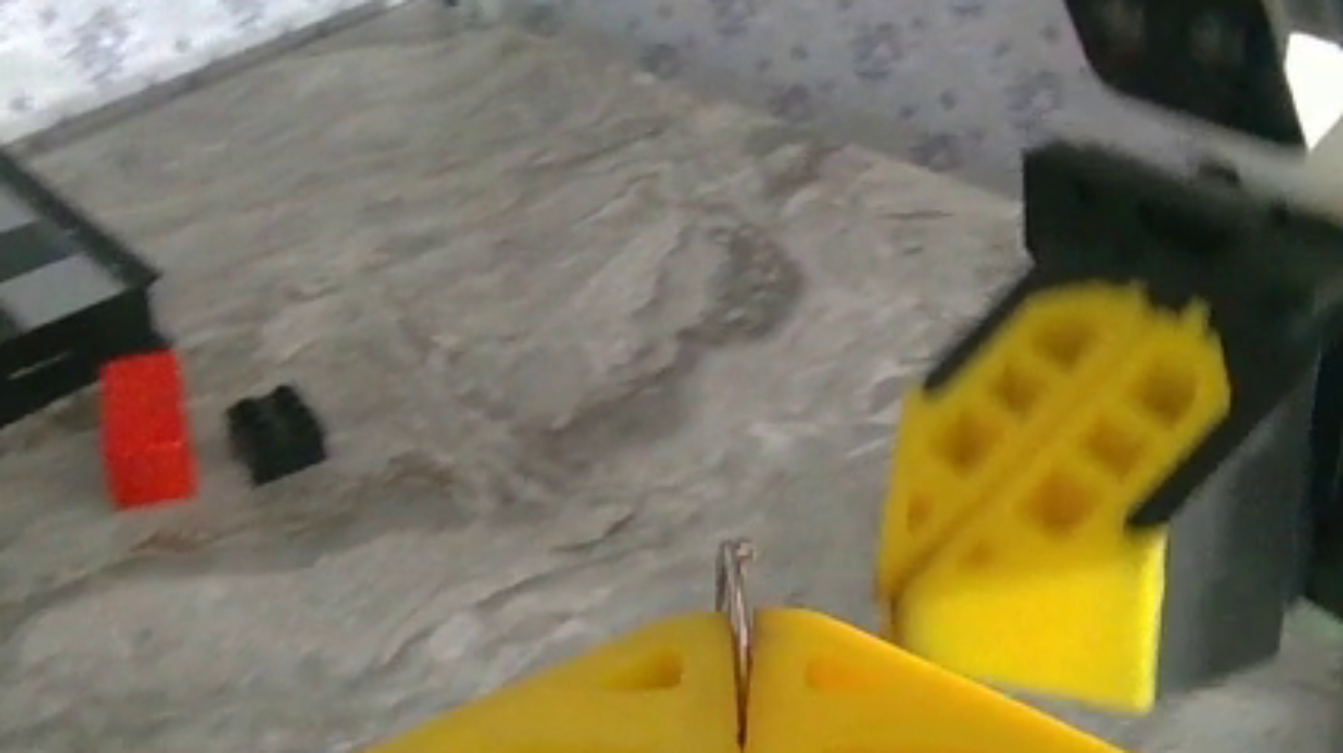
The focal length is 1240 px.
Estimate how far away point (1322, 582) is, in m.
0.211
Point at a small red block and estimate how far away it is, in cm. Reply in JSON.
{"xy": [152, 428], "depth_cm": 48.1}
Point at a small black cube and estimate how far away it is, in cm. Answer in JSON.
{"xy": [274, 434], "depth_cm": 50.0}
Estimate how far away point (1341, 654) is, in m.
0.477
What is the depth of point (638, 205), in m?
0.716
